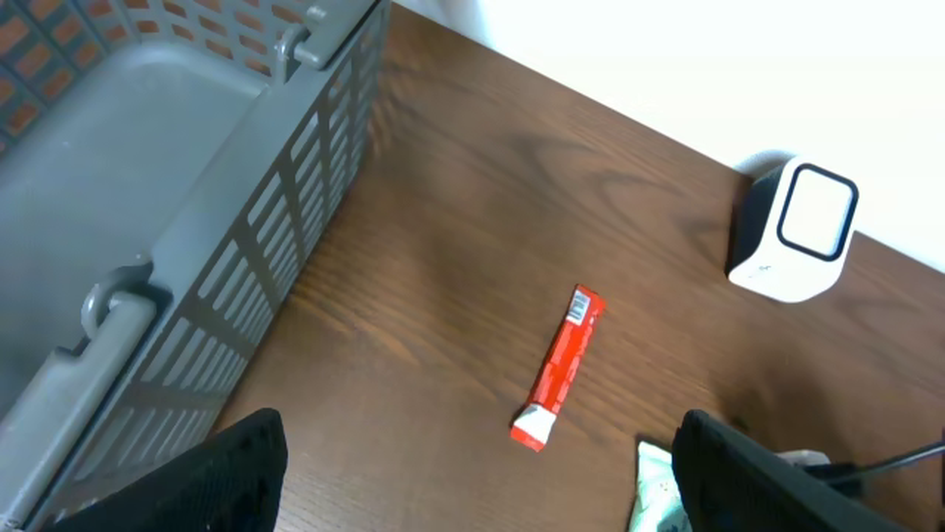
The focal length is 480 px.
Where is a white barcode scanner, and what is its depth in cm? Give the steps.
Position in the image: (799, 207)
Endpoints: (771, 297), (815, 164)
Apparent size = sqrt((815 - 771)**2 + (297 - 164)**2) = 140 px
True size ~ 13.7 cm
Depth = focal length * true size / apparent size = 480 * 13.7 / 140 = 47.0 cm
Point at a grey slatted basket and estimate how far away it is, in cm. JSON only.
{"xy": [185, 104], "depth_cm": 42.2}
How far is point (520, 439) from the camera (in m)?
0.407
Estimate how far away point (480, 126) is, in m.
0.504
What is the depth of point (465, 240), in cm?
45.9
